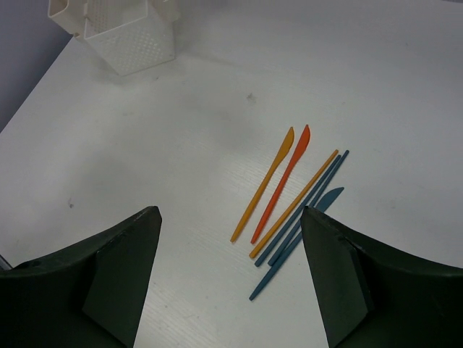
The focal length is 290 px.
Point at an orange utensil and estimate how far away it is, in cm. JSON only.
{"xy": [301, 146], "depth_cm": 40.8}
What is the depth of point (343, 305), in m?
0.092
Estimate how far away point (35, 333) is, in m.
0.060
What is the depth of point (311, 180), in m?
0.386
